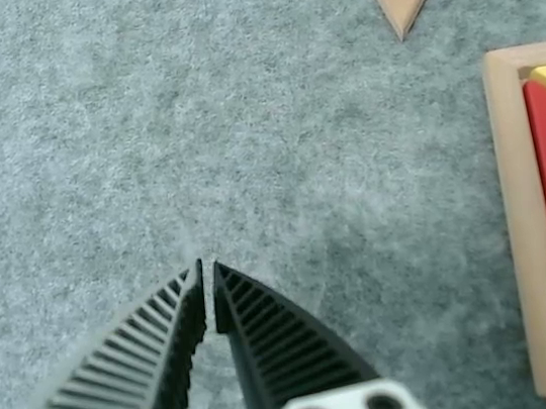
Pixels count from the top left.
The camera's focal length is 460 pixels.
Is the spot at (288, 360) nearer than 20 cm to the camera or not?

Yes.

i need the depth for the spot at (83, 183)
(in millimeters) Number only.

226

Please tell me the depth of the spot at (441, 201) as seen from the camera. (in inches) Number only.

6.9

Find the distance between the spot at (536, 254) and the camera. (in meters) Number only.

0.155

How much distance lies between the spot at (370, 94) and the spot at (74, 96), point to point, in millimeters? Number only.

160

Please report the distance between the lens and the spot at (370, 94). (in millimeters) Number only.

197

